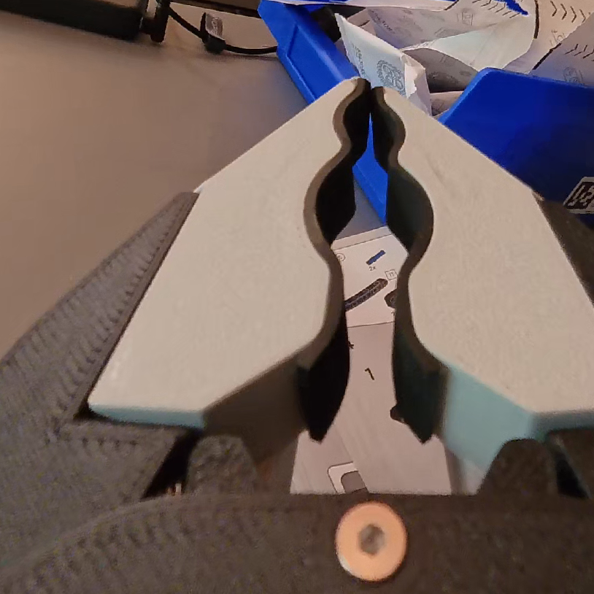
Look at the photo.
The depth of the surface at (382, 476) is 19.6 cm.
The surface at (48, 336) sits 8.1 cm from the camera.
The actual distance between the surface at (315, 257) and the surface at (102, 415) is close to 3.2 cm.
Relative to the camera, the surface at (93, 390) sits at a depth of 7.5 cm.
Along the camera's viewing axis, the surface at (207, 362) is 7.6 cm out.
The distance between the lens and the surface at (315, 257) is 8.5 cm.
